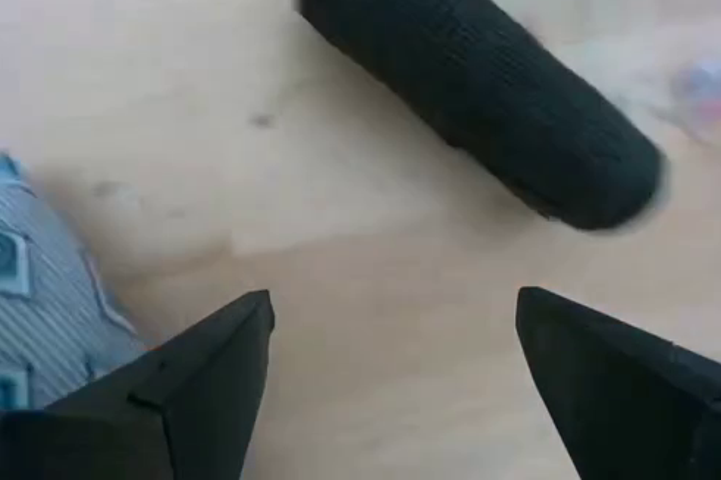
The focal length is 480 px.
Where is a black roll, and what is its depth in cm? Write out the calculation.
Pixel: (482, 91)
Edges: (435, 131), (522, 28)
Size in pixels = √((522 - 435)² + (131 - 28)²) = 135 px
Physical size ≈ 3.2 cm
Depth = focal length × physical size / size in pixels = 480 × 3.2 / 135 = 11.4 cm
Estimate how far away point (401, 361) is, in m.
0.143
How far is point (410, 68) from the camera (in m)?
0.116
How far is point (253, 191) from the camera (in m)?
0.136
